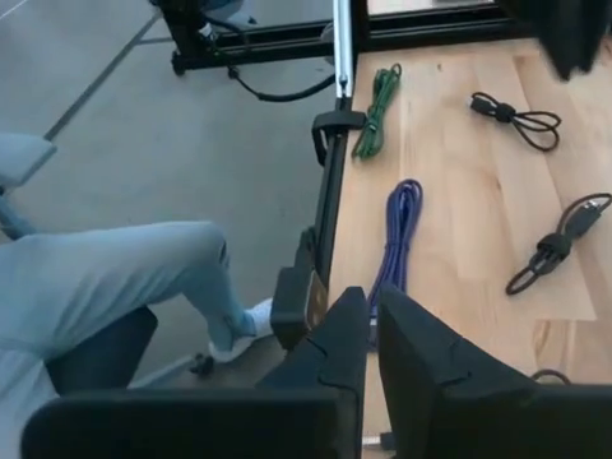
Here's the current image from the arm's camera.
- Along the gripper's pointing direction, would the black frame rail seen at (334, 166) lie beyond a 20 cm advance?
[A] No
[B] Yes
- B
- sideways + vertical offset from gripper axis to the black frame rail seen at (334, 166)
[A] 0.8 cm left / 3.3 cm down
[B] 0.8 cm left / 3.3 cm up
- A
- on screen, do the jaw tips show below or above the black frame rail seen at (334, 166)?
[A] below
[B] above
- A
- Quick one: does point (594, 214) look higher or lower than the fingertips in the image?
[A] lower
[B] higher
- B
